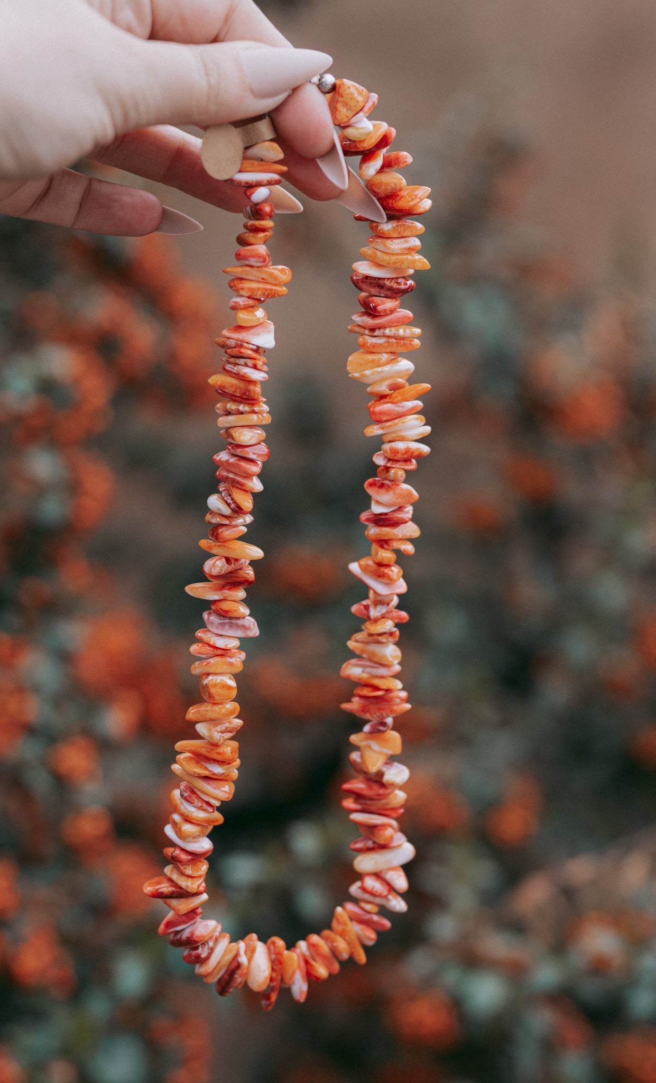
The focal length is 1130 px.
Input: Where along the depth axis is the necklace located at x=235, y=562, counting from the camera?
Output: 28.2 cm
